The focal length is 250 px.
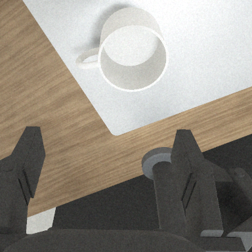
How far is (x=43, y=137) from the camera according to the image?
517 mm

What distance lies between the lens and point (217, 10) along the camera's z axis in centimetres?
37.3

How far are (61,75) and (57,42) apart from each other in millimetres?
56

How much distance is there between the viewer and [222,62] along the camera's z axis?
1.392ft

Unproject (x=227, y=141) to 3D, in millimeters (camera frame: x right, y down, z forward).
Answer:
(209, 32, 537)

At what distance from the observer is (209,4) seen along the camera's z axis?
36.7 centimetres

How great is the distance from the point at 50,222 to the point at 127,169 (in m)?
2.189

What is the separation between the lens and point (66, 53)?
404 mm

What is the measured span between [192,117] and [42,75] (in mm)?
284

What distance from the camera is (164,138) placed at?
52.8cm

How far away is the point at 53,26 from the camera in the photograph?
377mm

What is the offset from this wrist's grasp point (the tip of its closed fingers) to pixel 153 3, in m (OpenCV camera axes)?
(0.048, -0.183, 0.216)

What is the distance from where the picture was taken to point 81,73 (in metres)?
0.427

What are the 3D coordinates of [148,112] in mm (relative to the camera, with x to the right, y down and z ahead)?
(42, -25, 484)

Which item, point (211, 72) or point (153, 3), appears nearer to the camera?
point (153, 3)

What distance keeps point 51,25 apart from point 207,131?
348 mm

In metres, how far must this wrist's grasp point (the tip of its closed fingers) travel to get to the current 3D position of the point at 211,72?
0.341

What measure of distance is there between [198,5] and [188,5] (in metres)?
0.013

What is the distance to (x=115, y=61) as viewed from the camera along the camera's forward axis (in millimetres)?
412

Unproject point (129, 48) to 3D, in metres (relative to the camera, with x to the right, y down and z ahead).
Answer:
(0.005, -0.121, 0.399)

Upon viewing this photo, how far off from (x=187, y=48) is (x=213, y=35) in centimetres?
4.1
